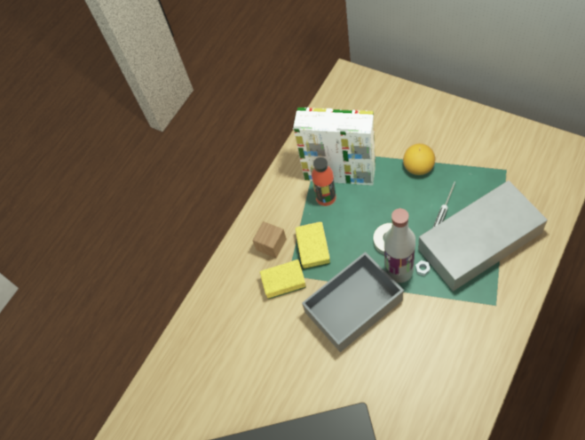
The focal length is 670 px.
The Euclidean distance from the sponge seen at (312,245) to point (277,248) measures 8 cm.
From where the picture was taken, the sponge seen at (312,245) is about 142 cm away.
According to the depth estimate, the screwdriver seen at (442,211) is 144 cm from the camera.
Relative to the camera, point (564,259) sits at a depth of 221 cm.
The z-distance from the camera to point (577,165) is 146 cm.
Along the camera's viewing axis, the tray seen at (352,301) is 138 cm out.
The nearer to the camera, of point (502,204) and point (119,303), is point (502,204).
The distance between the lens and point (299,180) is 154 cm.
